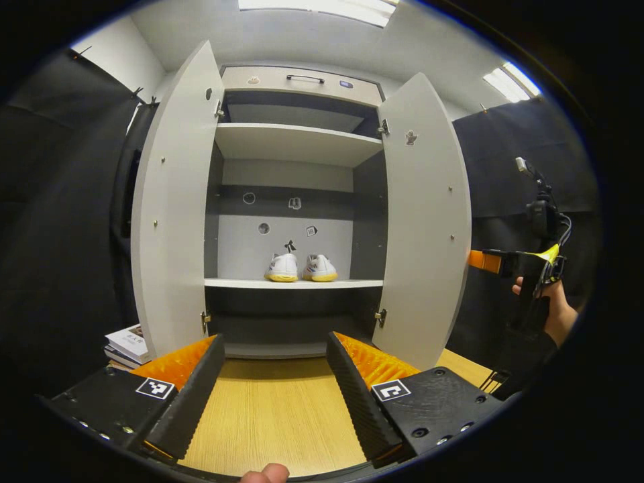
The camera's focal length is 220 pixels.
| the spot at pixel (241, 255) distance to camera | 70 cm |
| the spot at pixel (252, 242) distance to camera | 71 cm |
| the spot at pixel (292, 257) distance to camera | 50 cm |
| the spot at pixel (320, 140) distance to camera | 54 cm |
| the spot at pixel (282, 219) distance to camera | 73 cm |
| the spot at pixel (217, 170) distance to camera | 56 cm |
